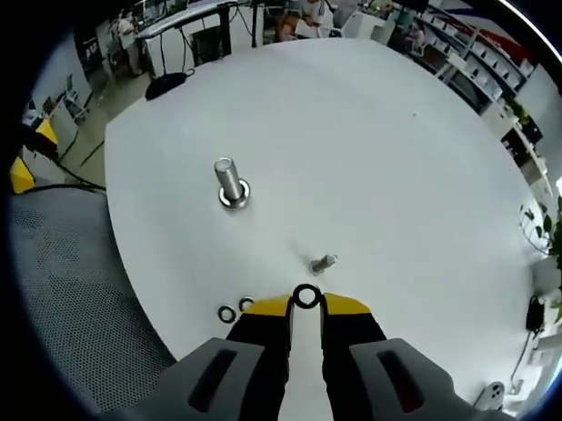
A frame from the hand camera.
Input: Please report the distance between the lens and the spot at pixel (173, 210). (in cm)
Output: About 21.8 cm.
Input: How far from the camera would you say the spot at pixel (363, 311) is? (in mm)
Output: Its depth is about 78 mm.
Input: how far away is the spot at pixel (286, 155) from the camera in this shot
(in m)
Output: The depth is 0.254 m.
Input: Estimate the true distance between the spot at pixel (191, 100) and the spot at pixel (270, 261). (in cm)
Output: Estimated: 34.5 cm.
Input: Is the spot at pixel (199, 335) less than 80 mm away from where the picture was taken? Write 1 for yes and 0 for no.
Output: 0
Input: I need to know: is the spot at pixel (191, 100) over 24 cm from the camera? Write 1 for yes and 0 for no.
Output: 1
